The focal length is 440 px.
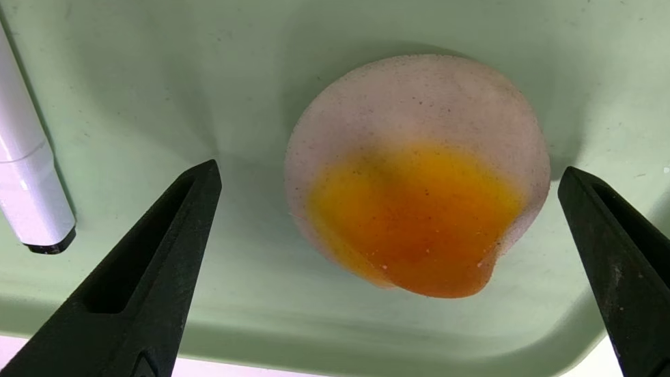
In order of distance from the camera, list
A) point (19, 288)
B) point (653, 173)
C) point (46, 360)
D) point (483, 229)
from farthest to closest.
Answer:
point (19, 288) > point (653, 173) > point (483, 229) > point (46, 360)

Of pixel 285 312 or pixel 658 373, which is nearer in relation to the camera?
pixel 658 373

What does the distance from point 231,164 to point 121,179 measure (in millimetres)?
35

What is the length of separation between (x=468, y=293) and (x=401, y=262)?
2.0cm

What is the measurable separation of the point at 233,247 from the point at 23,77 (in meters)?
0.075

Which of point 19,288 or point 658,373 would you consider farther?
point 19,288

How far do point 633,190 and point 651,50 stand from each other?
4.3cm

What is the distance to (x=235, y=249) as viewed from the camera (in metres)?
0.150

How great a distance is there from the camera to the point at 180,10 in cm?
10.4

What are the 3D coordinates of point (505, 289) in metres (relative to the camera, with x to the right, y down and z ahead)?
(0.061, 0.037, 0.157)

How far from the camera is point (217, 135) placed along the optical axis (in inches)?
4.87

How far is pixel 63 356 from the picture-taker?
65 mm

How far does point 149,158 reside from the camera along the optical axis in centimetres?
12.9

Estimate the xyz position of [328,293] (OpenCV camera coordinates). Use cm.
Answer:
(-0.2, 3.9, 16.2)

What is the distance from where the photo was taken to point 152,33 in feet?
0.353

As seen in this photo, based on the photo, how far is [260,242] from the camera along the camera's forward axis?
148 millimetres

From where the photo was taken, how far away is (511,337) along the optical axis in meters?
0.174

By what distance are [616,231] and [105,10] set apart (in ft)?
0.402

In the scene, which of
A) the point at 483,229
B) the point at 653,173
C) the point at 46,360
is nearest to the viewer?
the point at 46,360

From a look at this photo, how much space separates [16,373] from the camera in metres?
0.062

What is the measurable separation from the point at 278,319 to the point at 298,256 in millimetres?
37

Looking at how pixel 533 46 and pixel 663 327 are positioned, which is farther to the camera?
pixel 533 46

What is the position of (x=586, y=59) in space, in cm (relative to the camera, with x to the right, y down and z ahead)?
(6.1, -3.1, 10.5)
